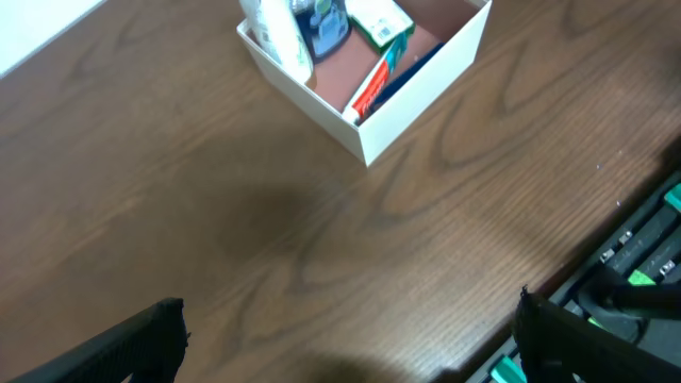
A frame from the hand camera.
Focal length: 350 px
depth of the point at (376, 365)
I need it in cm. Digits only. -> 33.8
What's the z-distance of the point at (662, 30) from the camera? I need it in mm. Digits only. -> 398
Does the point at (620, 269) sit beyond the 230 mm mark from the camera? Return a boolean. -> true
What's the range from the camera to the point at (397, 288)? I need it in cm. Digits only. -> 35.6
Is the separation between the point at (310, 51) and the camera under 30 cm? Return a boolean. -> false
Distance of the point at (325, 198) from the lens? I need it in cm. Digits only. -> 39.8
